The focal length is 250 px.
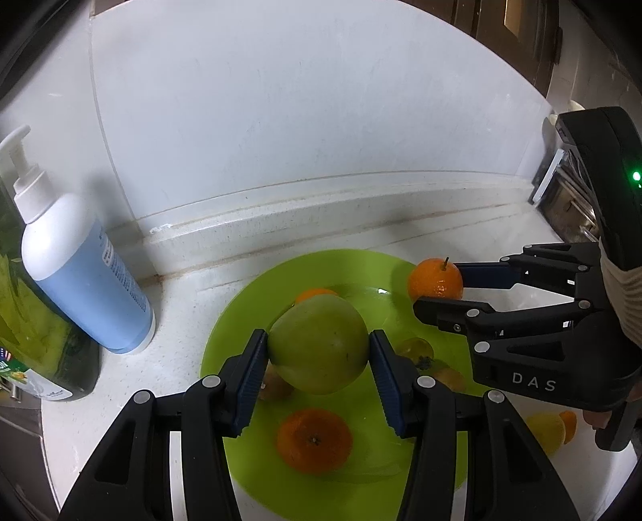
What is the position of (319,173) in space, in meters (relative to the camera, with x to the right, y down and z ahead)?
(0.002, -0.091, 0.215)

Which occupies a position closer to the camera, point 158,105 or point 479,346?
point 479,346

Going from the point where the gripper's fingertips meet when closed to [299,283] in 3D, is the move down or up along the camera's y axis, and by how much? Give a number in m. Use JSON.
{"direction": "up", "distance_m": 0.026}

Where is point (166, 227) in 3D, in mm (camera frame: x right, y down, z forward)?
(-134, -39, 185)

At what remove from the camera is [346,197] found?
0.765 feet

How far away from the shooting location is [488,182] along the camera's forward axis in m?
0.31

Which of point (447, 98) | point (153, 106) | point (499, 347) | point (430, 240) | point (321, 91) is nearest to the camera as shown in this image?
point (499, 347)

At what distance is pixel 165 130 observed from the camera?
12.9 cm

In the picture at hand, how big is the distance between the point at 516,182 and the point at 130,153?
583 millimetres

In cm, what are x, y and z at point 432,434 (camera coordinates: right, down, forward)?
(3.1, 4.4, 5.1)

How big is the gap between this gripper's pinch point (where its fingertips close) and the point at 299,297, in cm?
4.9

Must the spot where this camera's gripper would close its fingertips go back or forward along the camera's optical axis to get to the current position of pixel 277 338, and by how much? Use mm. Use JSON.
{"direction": "back", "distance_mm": 27}

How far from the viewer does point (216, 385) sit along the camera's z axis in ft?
0.24

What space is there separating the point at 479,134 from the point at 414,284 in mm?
256

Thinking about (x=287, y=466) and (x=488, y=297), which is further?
(x=488, y=297)

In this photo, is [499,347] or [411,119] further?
[411,119]

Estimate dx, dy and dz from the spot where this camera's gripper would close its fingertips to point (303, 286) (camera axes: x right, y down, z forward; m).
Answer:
(-0.011, -0.023, 0.066)

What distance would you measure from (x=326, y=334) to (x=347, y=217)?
0.17 metres

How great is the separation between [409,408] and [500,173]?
0.44m

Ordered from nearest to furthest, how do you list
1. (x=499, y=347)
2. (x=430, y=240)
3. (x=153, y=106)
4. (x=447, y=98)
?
1. (x=499, y=347)
2. (x=153, y=106)
3. (x=447, y=98)
4. (x=430, y=240)

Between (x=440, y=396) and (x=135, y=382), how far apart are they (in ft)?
0.67

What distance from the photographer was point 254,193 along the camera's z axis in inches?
8.07

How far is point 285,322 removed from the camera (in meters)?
0.10

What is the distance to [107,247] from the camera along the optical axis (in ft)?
0.36

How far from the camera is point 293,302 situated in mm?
188

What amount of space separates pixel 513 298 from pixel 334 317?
0.840ft

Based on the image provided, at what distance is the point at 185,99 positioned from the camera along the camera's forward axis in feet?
0.39
